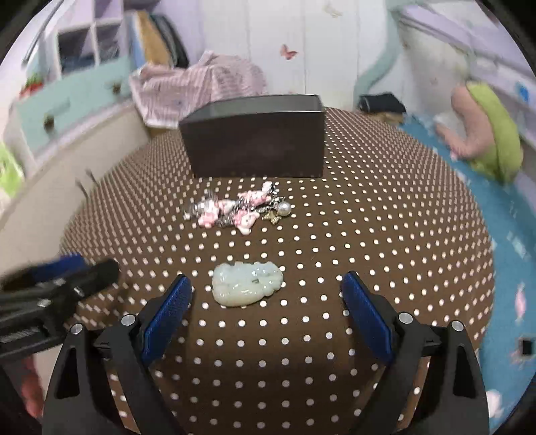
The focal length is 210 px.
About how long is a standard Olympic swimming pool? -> 50 metres
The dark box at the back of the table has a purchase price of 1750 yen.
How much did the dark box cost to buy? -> 1750 yen
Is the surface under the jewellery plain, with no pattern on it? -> No, it has dots
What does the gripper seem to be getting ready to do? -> It seems to be about to pick up the pale green carved piece from the table.
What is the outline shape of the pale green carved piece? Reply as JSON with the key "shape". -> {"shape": "round"}
